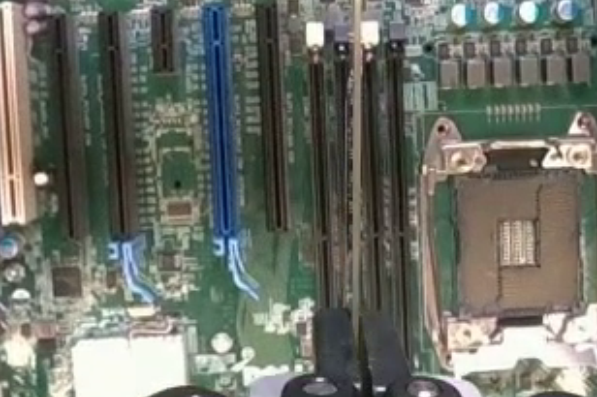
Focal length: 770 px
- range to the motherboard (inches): 11.9
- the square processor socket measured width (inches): 1.9
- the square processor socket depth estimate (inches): 12.0
